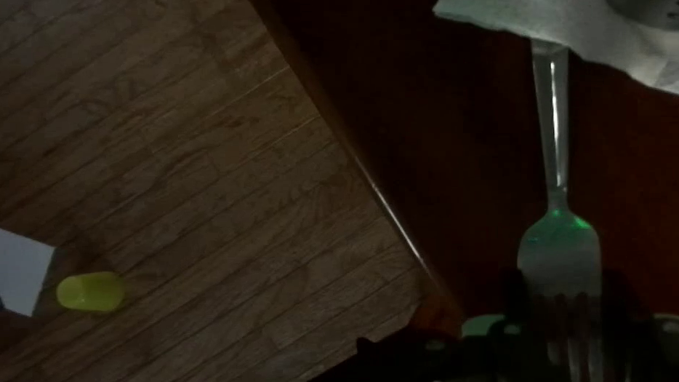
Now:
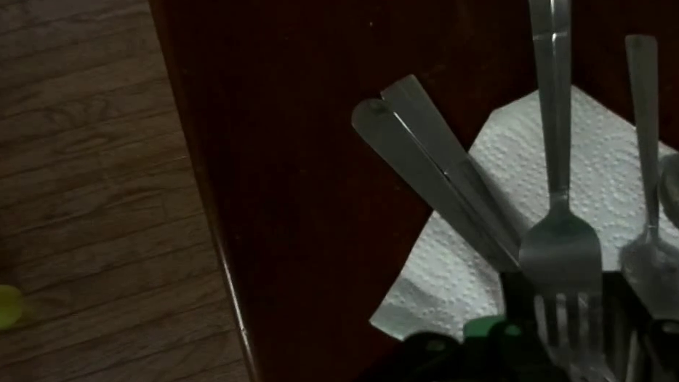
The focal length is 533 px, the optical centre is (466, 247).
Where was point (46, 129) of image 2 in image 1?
[88, 121]
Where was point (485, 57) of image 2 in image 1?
out of view
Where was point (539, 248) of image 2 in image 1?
moved
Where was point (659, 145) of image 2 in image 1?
out of view
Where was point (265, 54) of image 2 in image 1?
out of view
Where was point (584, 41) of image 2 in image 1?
out of view
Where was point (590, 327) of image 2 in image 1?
moved
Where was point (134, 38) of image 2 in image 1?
[135, 10]
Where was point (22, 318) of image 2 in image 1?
[125, 297]
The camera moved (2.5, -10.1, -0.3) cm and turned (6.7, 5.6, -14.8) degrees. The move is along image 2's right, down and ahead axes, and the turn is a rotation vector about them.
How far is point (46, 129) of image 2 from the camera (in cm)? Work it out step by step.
Same point in image 1: (88, 121)
Lens distortion: small
Without the rotation = (88, 121) rotated by (-6.7, -5.6, 14.8) degrees = (58, 76)
Parallax in y = 76 − 129 = -53 px
Pixels from centre = 76 − 247 = -171 px
Depth = (focal length × move down − pixels from centre × move ahead) ÷ parallax = (533 × (-10.1) − (-171) × (-0.3)) ÷ (-53) = (-5383.3 − 51.3) ÷ (-53) = -5434.6 ÷ (-53) = 102.5 cm
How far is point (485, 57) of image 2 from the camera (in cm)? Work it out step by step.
Same point in image 1: out of view, so can't triangulate
Depth by eye ≈ 25.9 cm
